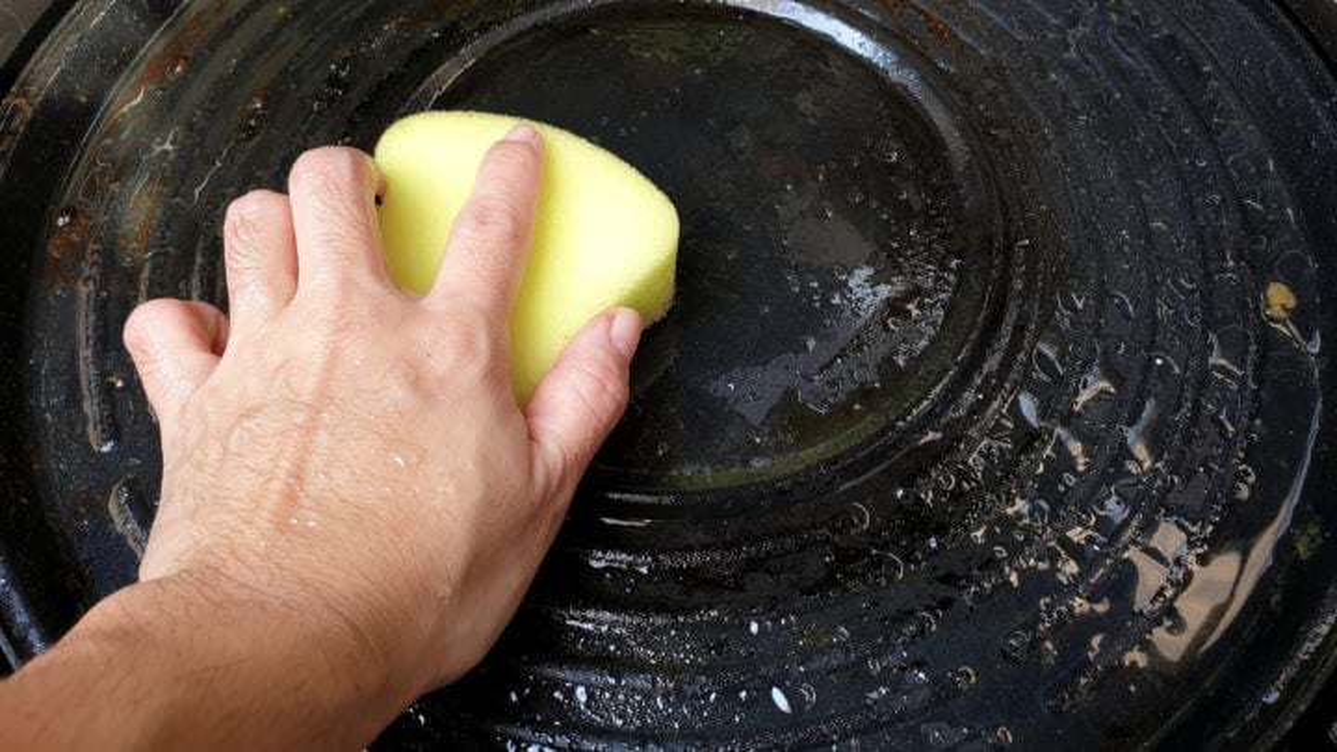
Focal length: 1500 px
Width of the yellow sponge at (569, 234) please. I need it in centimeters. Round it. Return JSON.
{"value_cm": 7}
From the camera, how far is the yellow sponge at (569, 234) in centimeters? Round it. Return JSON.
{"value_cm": 41}
